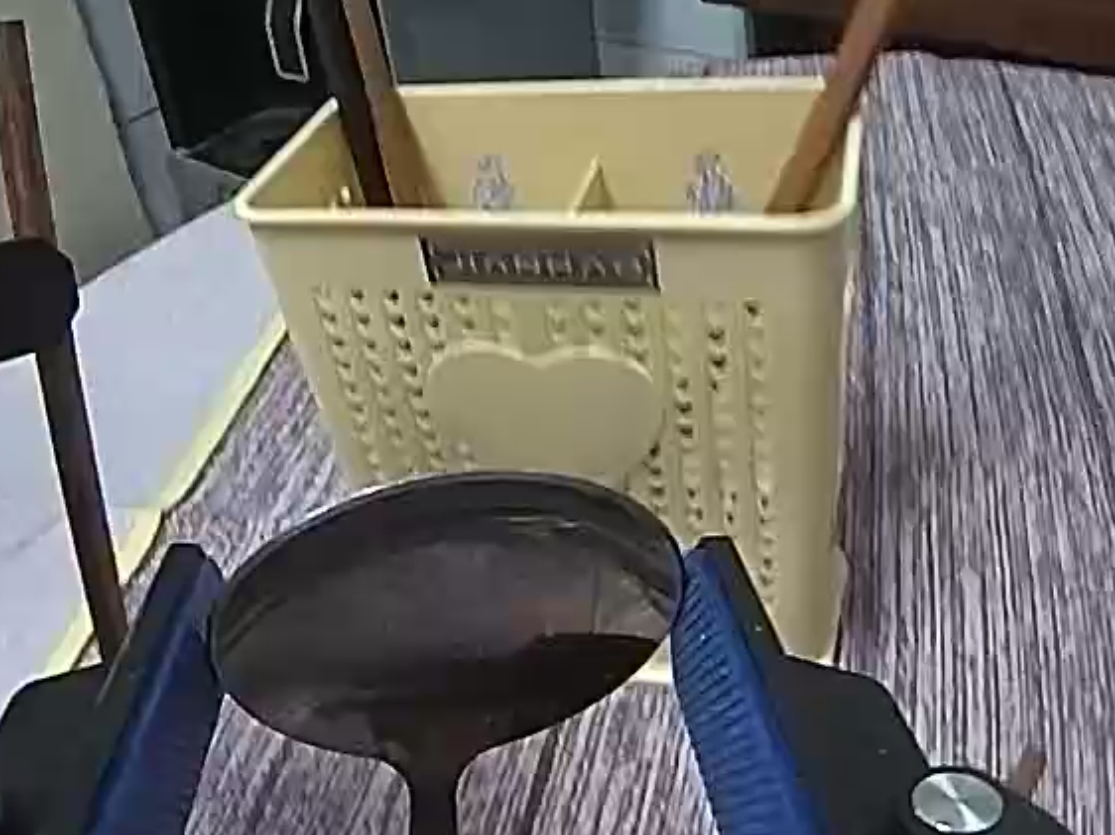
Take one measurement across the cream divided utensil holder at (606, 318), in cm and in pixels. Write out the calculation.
Actual span ≈ 13.1 cm
Edges: (293, 340), (844, 369)
Span in the image = sqrt((844 - 293)^2 + (369 - 340)^2) = 552 px
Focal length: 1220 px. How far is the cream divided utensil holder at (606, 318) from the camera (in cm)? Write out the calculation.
Distance from the camera = focal length * actual span / span in the image = 1220 * 13.1 / 552 = 29.0 cm
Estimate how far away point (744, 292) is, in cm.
24.8
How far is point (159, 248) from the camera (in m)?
0.619
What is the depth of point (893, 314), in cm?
45.6
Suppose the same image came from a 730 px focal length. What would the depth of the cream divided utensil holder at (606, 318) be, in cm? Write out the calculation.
Distance from the camera = focal length * actual span / span in the image = 730 * 13.1 / 552 = 17.3 cm
